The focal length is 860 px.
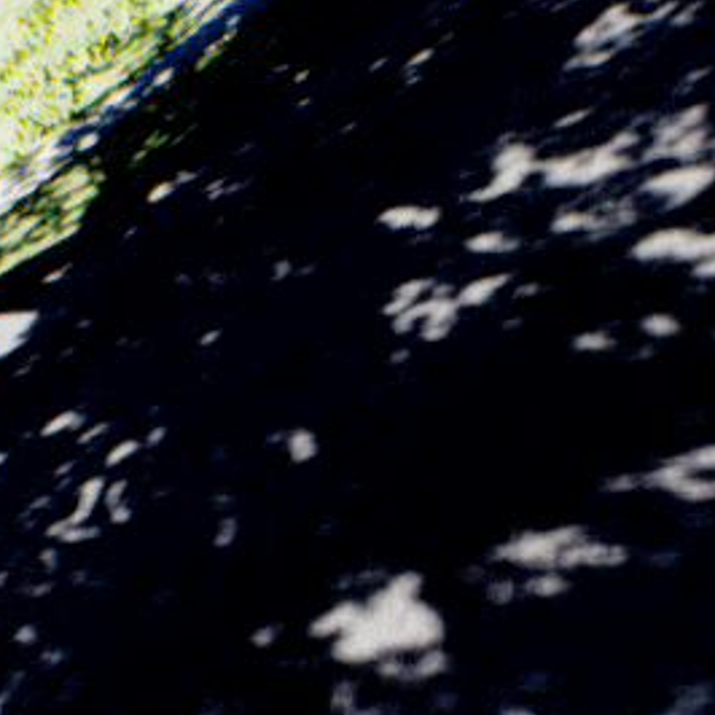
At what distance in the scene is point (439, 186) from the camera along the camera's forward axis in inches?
284

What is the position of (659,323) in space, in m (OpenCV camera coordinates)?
(1.75, -0.16, 4.94)

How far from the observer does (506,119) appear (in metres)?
7.37

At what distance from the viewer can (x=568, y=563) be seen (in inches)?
163

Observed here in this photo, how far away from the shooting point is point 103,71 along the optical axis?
47.3 ft

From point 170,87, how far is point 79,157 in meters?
1.45

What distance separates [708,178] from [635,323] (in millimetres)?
1220

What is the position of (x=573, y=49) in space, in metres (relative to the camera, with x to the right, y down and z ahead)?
(1.82, -2.41, 7.57)

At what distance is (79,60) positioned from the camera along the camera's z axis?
51.1ft

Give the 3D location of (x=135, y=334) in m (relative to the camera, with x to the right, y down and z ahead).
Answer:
(-1.96, -0.11, 8.21)

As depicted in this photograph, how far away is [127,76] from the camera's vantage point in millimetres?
13608

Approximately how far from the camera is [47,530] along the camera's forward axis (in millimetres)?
6777

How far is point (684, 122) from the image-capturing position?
612cm

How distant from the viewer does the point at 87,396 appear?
25.9ft

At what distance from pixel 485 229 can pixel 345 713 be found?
368 centimetres
